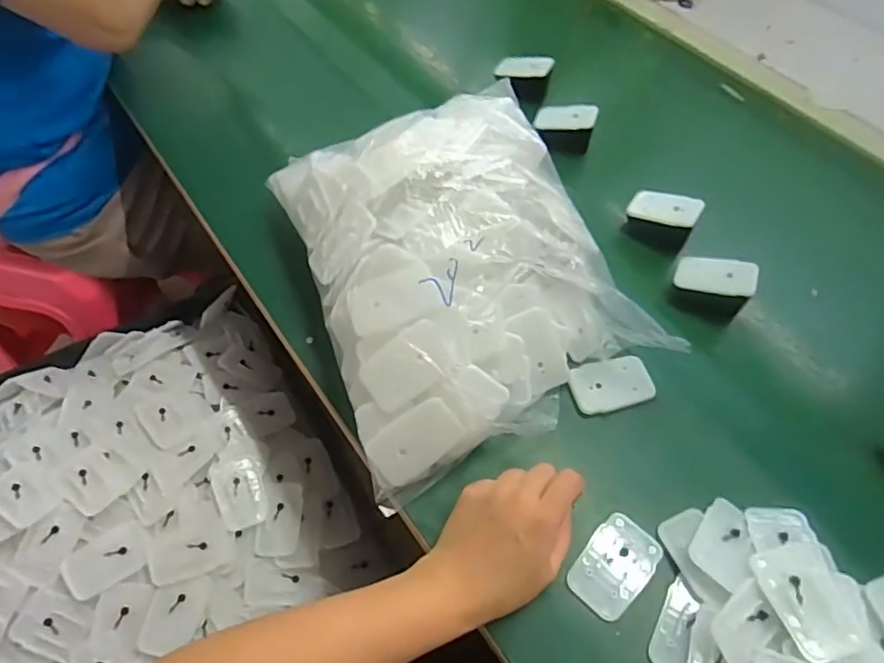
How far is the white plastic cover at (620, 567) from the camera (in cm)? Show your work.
Endpoints: (644, 530), (584, 603)
Real size ≈ 6.8 cm
Apparent size = √((644 - 584)² + (603 - 530)²) = 94 px
Focal length ≈ 580 px
Distance = focal length × real size / apparent size = 580 × 6.8 / 94 = 42.0 cm
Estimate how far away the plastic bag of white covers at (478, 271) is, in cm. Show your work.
Endpoints: (382, 123), (541, 432)
Real size ≈ 30.0 cm
Apparent size = √((541 - 382)² + (432 - 123)²) = 348 px
Distance = focal length × real size / apparent size = 580 × 30.0 / 348 = 50.0 cm
